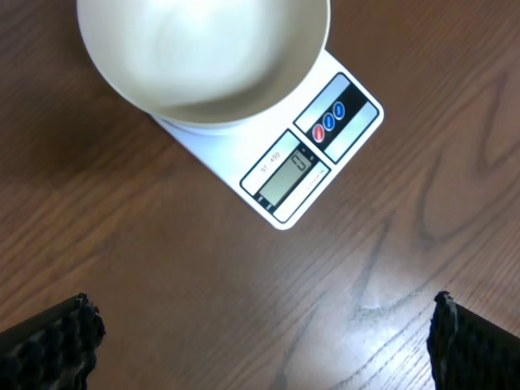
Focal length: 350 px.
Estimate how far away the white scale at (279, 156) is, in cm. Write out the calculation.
True span ≈ 15.1 cm
Edges: (219, 177), (329, 54)
Span in pixels = √((329 - 219)² + (177 - 54)²) = 165 px
Distance from the camera = focal length × true span / span in pixels = 350 × 15.1 / 165 = 32.0 cm
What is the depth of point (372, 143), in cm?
34.4
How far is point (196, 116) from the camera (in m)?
0.272
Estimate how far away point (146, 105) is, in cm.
24.1
